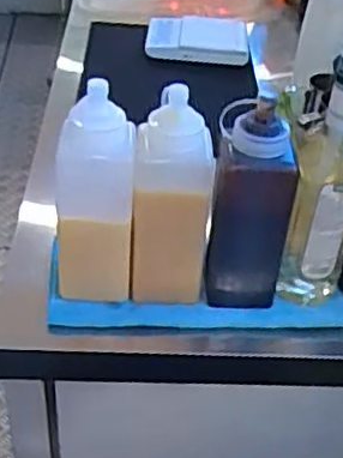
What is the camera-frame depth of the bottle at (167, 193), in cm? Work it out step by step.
Opposite edges: (178, 82), (169, 304)
True size across the view ≈ 23.9 cm
Size in pixels = √((178 − 169)² + (304 − 82)²) = 222 px
Focal length ≈ 730 px
Distance = focal length × true size / size in pixels = 730 × 23.9 / 222 = 78.6 cm
